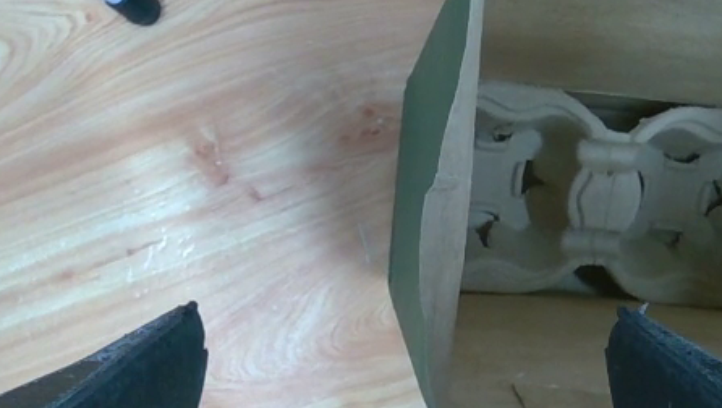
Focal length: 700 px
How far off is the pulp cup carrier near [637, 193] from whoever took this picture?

36.1 cm.

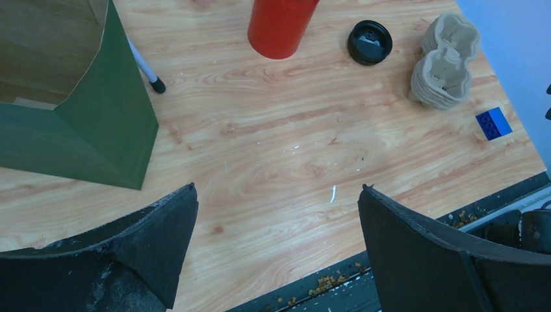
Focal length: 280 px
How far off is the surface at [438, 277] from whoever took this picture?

7.6 cm.

